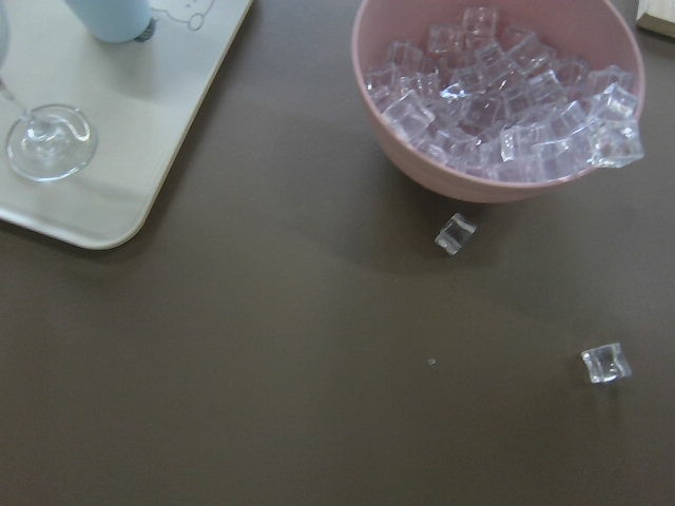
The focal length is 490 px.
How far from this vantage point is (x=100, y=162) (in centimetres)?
37.5

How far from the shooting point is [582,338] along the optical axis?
0.371 metres

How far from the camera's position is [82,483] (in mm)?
301

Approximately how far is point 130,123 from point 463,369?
0.319m

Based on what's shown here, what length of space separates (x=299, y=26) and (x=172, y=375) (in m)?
0.322

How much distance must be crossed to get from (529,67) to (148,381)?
0.349 meters

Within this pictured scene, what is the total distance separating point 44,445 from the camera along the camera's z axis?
0.306m

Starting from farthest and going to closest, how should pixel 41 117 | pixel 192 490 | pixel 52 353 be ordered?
pixel 41 117
pixel 52 353
pixel 192 490

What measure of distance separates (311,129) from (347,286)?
0.457ft

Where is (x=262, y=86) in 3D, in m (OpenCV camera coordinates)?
(-0.065, -0.145, 0.420)

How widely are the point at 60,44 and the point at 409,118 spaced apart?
302 mm

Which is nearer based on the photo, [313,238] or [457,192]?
[457,192]

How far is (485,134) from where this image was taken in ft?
1.167

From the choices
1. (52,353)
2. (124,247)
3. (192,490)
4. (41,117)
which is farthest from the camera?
(41,117)

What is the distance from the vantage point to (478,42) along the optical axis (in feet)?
1.207

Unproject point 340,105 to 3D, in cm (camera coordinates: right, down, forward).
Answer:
(0.2, -12.9, 42.1)

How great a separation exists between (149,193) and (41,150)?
90 mm

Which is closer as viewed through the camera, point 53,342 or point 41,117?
point 53,342

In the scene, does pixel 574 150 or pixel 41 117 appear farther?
pixel 41 117

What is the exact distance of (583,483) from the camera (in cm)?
33.1

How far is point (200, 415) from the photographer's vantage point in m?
0.321

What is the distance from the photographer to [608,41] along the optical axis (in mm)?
333

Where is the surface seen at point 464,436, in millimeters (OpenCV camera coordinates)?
(86, 124, 335)
